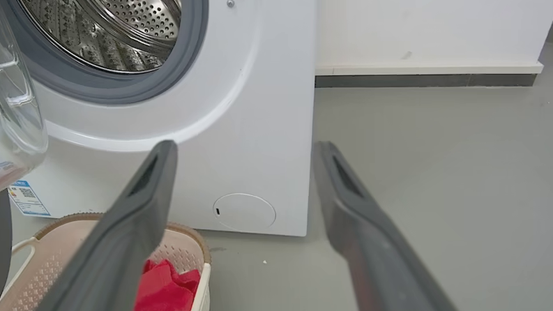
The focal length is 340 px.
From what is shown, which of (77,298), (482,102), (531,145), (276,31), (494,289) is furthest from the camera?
(482,102)

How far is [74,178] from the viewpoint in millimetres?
602

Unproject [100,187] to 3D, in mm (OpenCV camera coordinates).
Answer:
(-328, 61, 613)

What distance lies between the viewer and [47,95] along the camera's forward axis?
1.639 ft

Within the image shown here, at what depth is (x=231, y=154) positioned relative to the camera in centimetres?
53.4

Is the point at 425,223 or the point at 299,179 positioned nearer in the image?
the point at 299,179

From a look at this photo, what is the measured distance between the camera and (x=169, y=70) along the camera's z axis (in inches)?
17.93

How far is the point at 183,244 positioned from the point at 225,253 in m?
0.148

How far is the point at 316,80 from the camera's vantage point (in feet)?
3.621

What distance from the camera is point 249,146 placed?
1.713 ft

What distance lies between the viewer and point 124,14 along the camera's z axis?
777 mm

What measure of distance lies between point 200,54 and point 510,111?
92.7 cm

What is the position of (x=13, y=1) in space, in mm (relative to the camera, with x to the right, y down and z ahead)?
(-399, -234, 460)

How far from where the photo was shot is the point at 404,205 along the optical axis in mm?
765

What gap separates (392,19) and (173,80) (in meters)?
0.733

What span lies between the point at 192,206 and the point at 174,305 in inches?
7.56

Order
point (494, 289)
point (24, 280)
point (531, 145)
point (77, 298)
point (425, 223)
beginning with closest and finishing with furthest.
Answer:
1. point (77, 298)
2. point (24, 280)
3. point (494, 289)
4. point (425, 223)
5. point (531, 145)

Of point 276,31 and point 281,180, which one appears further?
point 281,180

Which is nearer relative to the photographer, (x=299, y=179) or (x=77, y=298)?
(x=77, y=298)

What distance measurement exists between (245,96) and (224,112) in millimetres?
42

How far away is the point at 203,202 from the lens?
0.619 metres

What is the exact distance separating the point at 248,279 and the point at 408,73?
774mm

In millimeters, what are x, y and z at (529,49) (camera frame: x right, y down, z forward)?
(712, -299, 1013)
